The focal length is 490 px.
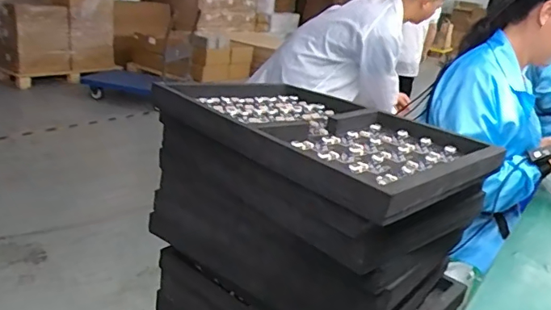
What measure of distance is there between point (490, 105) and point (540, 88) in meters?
1.274

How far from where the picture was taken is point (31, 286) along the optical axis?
169.2cm

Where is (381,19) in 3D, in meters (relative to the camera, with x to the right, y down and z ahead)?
(0.400, -0.509, 1.841)

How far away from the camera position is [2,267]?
1740mm

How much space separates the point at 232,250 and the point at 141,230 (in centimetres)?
132.3

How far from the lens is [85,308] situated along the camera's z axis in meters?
1.601

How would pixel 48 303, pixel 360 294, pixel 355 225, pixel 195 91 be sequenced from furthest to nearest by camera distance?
pixel 48 303 → pixel 195 91 → pixel 360 294 → pixel 355 225

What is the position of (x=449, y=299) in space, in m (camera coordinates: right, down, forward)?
(0.270, 0.225, 0.758)

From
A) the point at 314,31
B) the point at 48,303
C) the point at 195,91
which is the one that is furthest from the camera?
the point at 314,31

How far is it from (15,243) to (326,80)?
130.8 cm

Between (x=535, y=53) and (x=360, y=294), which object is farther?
(x=535, y=53)

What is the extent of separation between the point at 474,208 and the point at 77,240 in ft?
5.351

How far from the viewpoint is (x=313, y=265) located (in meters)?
0.622

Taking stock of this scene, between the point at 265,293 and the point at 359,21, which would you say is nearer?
the point at 265,293

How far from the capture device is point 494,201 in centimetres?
109.5

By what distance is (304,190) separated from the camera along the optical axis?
0.546m

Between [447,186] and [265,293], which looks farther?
[265,293]

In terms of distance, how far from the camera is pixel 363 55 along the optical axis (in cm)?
187.2

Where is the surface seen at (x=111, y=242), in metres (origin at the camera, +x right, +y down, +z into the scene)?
(-0.636, 0.339, 1.891)

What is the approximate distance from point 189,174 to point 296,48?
1.212 m

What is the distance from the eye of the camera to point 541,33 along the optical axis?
116.4 centimetres

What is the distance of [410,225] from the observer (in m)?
0.560

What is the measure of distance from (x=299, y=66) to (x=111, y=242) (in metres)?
0.996
